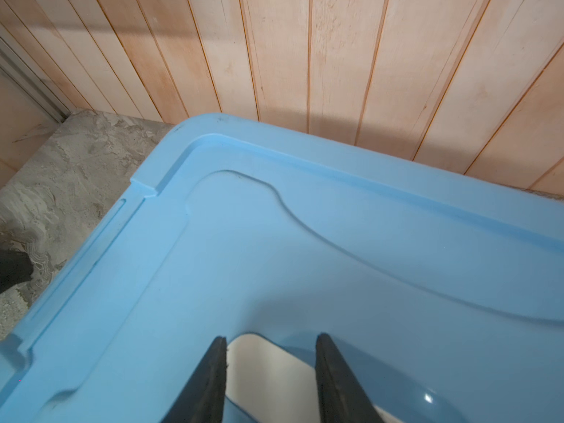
### Is pixel [176, 279] farther from the camera than pixel [165, 391], or is it the other way around?
Pixel [176, 279] sits farther back.

### depth of pixel [158, 77]
I'd estimate 37.0 centimetres.

### Pixel [242, 288] and pixel [271, 87]: how much farther off is the second one?
20.7 centimetres farther.

